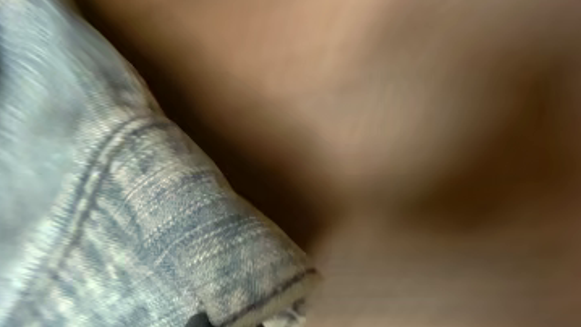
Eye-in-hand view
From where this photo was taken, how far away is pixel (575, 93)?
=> Close to 0.106 metres.
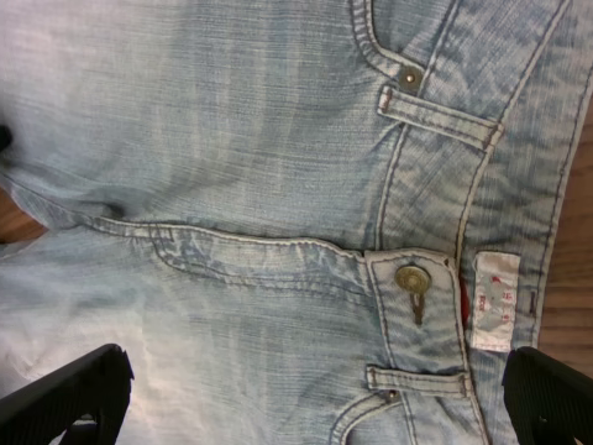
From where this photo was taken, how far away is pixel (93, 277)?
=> Close to 0.322 metres.
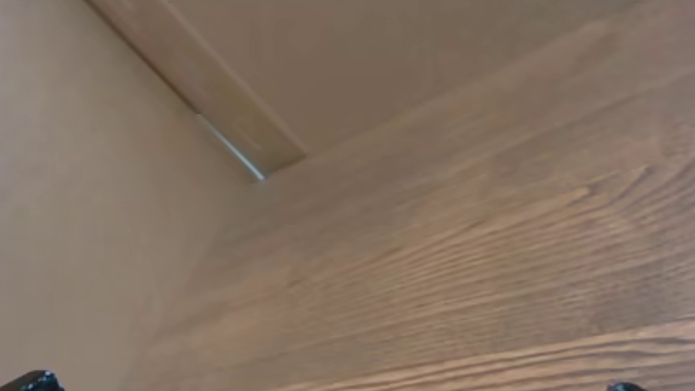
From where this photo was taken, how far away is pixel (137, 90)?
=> Close to 0.702 metres.
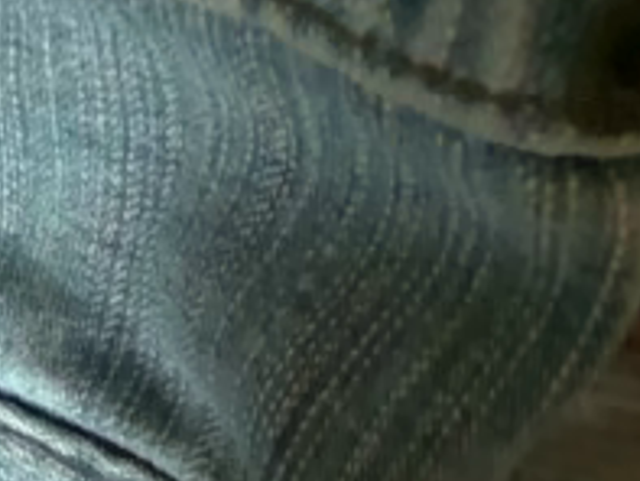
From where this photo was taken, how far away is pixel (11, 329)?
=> Close to 0.088 metres.
